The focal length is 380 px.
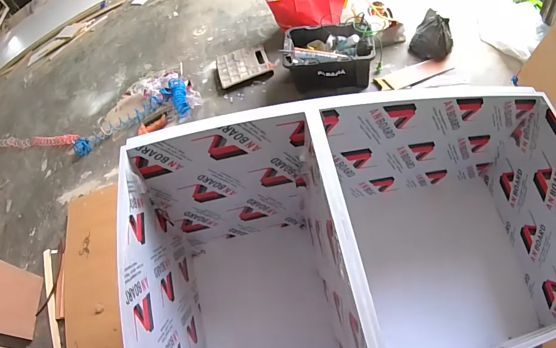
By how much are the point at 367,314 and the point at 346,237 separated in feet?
0.57

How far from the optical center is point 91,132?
7.113 feet

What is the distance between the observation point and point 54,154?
2144mm

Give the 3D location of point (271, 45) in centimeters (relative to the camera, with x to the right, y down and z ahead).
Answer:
(-6.4, -77.7, 217.4)

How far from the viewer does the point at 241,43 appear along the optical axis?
229.5cm

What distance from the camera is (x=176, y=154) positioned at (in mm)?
1030

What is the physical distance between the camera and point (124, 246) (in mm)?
836

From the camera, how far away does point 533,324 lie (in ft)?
3.51

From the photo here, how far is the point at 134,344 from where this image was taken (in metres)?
0.72

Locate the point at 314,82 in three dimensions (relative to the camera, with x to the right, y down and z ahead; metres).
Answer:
(0.168, -0.466, 1.863)

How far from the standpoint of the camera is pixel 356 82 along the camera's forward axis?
1850mm

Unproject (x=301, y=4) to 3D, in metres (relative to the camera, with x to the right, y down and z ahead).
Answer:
(0.087, -0.959, 1.947)

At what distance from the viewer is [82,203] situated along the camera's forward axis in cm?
192.2

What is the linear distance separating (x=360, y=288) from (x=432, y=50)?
158.2cm
